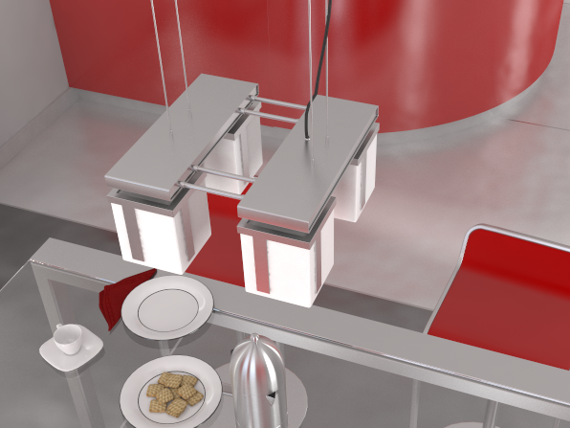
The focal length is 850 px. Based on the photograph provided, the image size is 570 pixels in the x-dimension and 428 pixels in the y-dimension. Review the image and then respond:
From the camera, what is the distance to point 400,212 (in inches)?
152

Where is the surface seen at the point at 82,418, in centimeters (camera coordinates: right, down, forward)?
(-42, 42, 176)

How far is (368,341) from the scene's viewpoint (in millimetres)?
1897

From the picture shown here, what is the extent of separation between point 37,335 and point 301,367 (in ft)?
2.01

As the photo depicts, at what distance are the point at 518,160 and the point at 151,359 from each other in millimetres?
2741

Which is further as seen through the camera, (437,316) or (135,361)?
(437,316)

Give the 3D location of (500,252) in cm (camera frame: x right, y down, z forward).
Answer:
(62, 11, 241)

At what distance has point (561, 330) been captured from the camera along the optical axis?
2248 millimetres

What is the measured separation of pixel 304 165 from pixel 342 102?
0.17 metres

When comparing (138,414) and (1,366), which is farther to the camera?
(1,366)

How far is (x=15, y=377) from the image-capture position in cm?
185

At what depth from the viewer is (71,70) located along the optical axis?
458 cm

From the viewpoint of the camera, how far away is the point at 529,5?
4.10 meters

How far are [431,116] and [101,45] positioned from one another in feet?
5.62

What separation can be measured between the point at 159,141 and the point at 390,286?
7.73 ft

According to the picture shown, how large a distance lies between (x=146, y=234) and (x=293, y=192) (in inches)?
9.1

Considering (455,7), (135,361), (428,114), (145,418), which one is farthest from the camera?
(428,114)

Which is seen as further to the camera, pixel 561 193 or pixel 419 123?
pixel 419 123

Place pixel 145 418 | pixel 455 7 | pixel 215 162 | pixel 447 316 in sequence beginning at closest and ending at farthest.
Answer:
pixel 215 162, pixel 145 418, pixel 447 316, pixel 455 7

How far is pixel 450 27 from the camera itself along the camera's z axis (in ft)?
12.8

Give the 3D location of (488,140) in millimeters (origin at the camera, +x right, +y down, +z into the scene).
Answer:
(1031, -373, 4284)

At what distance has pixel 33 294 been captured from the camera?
2058 mm

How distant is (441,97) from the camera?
13.6 feet
